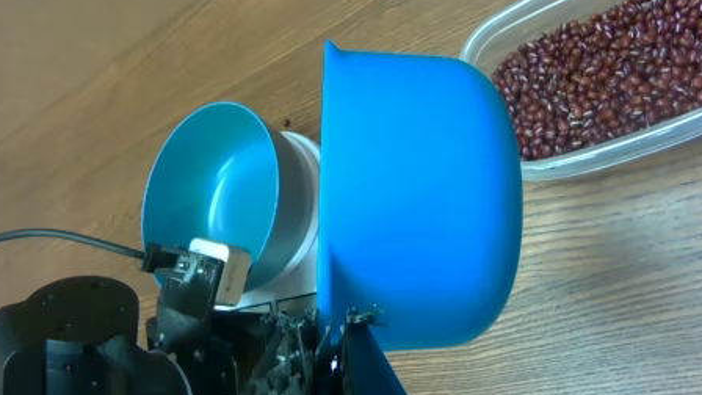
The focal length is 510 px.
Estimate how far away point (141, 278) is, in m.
0.60
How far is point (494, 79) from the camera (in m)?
0.36
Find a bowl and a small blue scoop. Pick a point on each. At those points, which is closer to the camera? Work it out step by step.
Bowl: pixel (209, 182), depth ≈ 49.2 cm
Small blue scoop: pixel (420, 190), depth ≈ 9.1 cm
Compare the depths: 9.1 < 49.2
Answer: small blue scoop
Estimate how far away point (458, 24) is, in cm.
43.4
